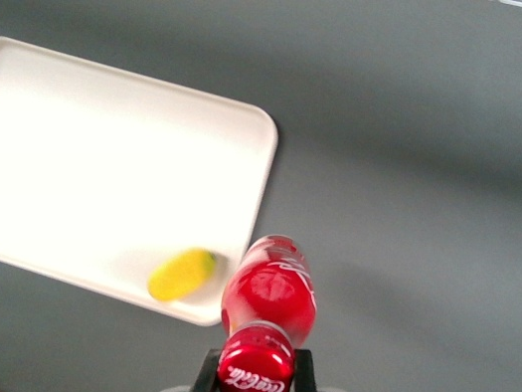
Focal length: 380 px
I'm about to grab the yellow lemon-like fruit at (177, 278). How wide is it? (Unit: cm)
roughly 4.3 cm

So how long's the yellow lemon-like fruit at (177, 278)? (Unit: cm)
roughly 8.4 cm

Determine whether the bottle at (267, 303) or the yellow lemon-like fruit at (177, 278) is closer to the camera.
the bottle

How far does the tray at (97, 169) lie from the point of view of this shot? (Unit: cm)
roughly 47.1 cm

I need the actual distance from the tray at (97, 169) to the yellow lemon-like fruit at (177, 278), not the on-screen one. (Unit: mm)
roughly 175 mm

